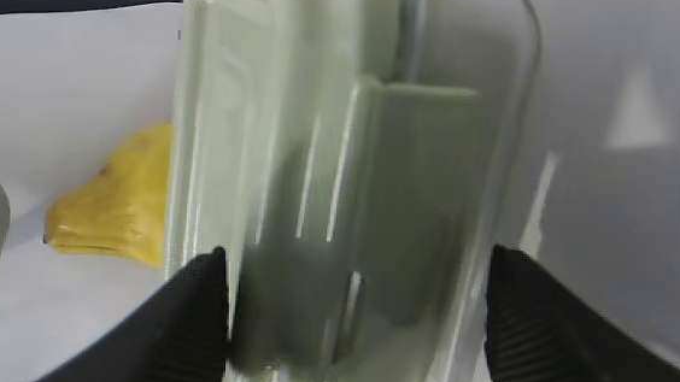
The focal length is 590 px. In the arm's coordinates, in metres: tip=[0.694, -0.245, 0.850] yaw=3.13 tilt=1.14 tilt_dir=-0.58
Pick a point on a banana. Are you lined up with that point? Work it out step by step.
Banana: at (113, 215)
Going straight down, the gripper lands at: (353, 286)
Gap right in the image ≈ -0.177 m
Gap up in the image ≈ 0.015 m
Image right, in the arm's axes = (cos(yaw), sin(yaw)) = (cos(3.13), sin(3.13)) = (-1.000, 0.012)
Image up, in the arm's axes = (-sin(yaw), cos(yaw)) = (-0.012, -1.000)
Move = gap right * image right + gap up * image up = -0.177 * (-1.000, 0.012) + 0.015 * (-0.012, -1.000) = (0.177, -0.017) m
Goal = tip + move = (0.694, -0.245) + (0.177, -0.017) = (0.871, -0.262) m
Distance to move = sqrt(0.177^2 + (-0.017)^2) = 0.178 m
Lined up (within 0.02 m)? 0.178 >= 0.02, so no
